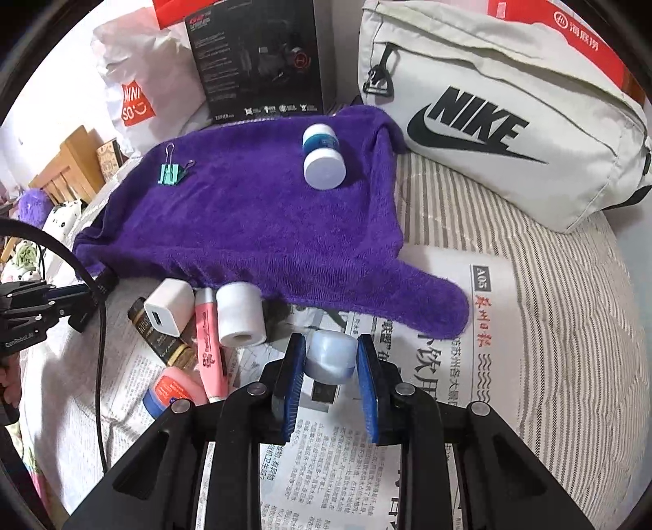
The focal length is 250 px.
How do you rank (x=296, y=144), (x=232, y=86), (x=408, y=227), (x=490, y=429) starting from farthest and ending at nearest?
1. (x=232, y=86)
2. (x=296, y=144)
3. (x=408, y=227)
4. (x=490, y=429)

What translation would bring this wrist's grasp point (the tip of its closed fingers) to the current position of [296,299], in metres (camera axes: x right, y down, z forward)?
(-0.023, -0.022, 0.028)

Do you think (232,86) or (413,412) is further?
(232,86)

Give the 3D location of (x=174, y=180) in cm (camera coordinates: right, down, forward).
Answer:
(-19.5, -12.0, 25.0)

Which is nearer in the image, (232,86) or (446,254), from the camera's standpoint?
(446,254)

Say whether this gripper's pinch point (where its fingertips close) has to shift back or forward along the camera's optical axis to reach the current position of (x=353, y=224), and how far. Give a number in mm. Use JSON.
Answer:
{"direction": "forward", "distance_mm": 59}

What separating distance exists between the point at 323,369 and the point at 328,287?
5.0 cm

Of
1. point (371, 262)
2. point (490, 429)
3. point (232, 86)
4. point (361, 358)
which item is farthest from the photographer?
point (232, 86)

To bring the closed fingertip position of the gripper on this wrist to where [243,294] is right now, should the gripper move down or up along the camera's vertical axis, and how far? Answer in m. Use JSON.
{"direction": "up", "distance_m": 0.027}

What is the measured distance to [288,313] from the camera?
0.524 feet

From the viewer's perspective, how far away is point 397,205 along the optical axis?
208 millimetres

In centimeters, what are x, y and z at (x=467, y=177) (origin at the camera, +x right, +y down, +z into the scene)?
(14.7, -10.8, 22.9)

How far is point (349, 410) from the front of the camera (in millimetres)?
123

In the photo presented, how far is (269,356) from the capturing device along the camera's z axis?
0.145 m

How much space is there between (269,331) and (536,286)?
0.207 meters

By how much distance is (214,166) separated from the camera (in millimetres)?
263

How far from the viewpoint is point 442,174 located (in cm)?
23.1

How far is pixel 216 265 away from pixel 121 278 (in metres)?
0.147

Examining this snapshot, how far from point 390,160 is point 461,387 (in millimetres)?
178

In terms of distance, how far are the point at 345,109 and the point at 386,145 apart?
4.00 inches

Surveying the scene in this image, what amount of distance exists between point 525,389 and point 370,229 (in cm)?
14.9

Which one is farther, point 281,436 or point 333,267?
point 333,267

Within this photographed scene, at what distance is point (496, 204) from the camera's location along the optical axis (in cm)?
20.6

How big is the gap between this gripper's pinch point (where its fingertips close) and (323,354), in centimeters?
2.4

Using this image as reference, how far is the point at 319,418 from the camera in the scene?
122mm

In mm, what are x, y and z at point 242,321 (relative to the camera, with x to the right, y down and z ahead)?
(-48, 24, 129)

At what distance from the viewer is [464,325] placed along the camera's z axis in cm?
13.0
